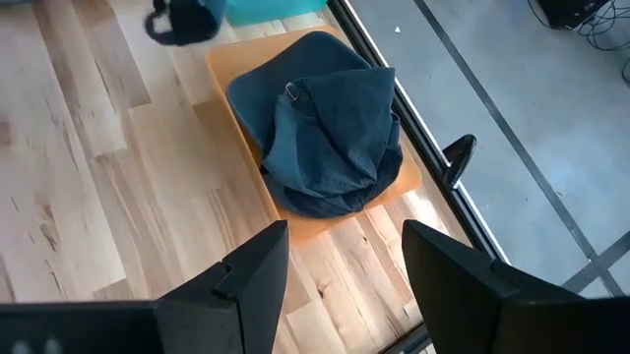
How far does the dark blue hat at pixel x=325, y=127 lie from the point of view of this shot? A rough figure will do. 40 centimeters.
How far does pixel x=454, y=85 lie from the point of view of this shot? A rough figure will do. 180 centimeters.
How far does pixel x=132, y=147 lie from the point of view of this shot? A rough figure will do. 38 centimeters.
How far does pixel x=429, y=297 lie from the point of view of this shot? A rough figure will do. 9 centimeters.
